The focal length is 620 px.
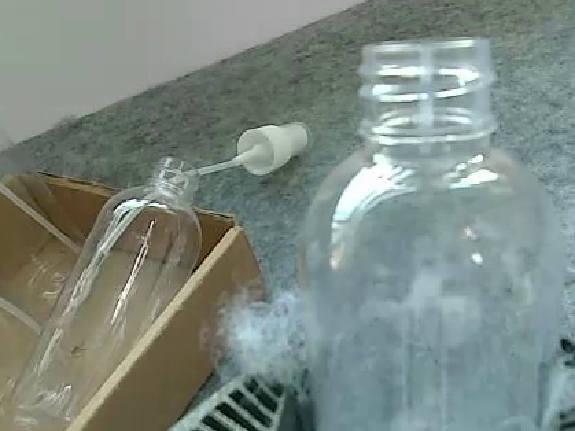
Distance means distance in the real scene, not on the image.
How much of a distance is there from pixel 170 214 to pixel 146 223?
0.010 m

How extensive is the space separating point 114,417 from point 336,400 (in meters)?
0.121

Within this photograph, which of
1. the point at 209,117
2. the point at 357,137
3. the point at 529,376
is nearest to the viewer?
the point at 529,376

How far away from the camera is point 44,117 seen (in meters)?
0.443

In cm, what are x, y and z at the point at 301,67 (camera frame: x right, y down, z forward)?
(0.9, -9.6, 41.3)

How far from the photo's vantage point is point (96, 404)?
0.659 ft

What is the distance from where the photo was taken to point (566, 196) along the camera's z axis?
0.263 m

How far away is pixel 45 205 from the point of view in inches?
12.52

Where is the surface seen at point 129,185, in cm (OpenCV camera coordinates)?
(-9.0, -1.6, 36.8)

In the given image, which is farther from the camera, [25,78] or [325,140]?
[25,78]

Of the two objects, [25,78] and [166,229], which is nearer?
[166,229]

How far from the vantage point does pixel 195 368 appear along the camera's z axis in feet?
0.778

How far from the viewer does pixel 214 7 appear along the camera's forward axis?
0.434 meters

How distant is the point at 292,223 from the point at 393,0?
0.225m

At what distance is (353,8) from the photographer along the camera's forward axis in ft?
1.497

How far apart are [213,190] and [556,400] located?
0.262 m

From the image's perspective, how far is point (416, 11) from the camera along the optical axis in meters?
0.426

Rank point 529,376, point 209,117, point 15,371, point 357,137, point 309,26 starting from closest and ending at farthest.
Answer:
point 529,376 → point 15,371 → point 357,137 → point 209,117 → point 309,26

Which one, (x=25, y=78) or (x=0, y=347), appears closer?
(x=0, y=347)

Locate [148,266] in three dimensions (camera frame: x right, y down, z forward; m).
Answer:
(-0.055, 0.021, 0.254)

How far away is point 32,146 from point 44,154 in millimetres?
20

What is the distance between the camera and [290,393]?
11.4cm
